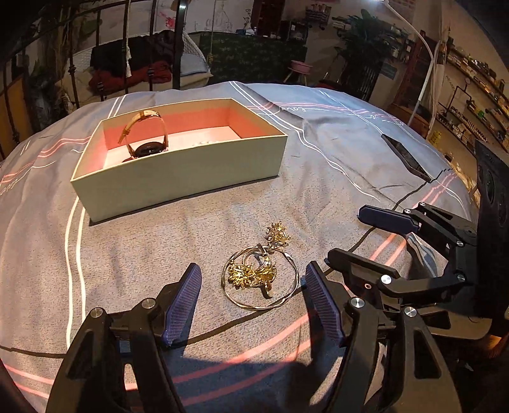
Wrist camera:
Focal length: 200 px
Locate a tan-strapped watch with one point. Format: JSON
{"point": [146, 139]}
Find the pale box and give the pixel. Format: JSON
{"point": [178, 171]}
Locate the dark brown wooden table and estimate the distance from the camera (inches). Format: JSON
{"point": null, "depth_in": null}
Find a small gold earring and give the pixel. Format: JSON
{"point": [277, 233]}
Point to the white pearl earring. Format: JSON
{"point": null}
